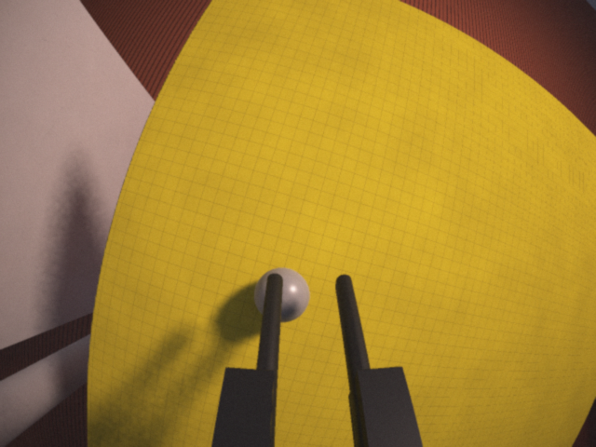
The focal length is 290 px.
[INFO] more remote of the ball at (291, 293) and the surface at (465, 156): The surface at (465, 156).
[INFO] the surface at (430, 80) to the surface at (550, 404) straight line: 47.8 cm.
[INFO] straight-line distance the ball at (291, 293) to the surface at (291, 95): 16.4 cm.
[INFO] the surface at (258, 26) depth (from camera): 23.5 cm.
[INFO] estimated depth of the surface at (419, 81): 24.8 cm.
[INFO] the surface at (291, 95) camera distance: 23.4 cm.
